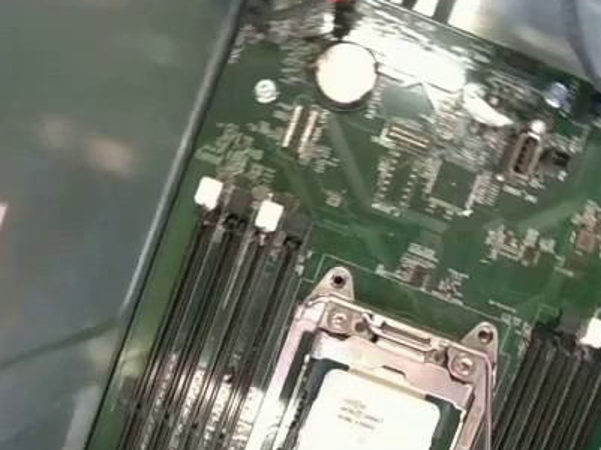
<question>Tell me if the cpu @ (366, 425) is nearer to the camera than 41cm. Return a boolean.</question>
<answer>true</answer>
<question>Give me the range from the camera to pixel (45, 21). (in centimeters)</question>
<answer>10.3cm</answer>
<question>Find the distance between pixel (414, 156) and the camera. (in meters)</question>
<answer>0.212m</answer>
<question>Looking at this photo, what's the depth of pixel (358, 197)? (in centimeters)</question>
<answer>21.2cm</answer>
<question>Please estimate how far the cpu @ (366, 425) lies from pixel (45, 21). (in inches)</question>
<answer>6.2in</answer>
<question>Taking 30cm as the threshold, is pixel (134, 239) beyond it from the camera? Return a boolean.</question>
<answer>false</answer>
